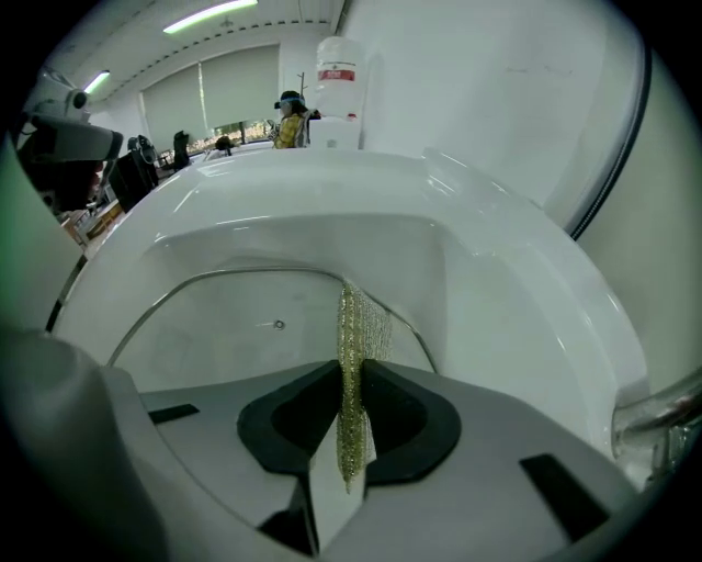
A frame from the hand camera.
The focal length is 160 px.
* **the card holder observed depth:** no card holder visible
